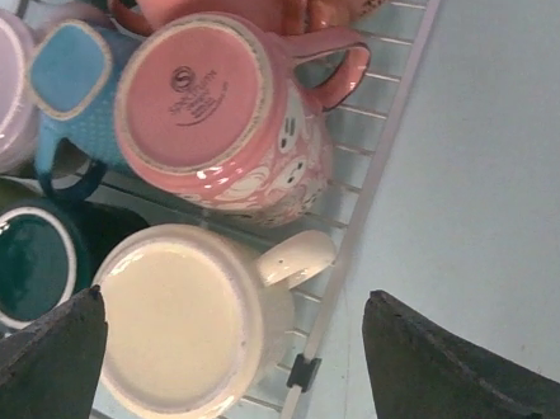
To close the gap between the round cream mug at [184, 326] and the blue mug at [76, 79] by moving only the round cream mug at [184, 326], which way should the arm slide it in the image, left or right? Left.
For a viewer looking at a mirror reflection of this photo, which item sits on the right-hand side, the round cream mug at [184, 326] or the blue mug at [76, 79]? The blue mug.
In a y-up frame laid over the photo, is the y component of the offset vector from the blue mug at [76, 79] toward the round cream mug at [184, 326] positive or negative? Negative.
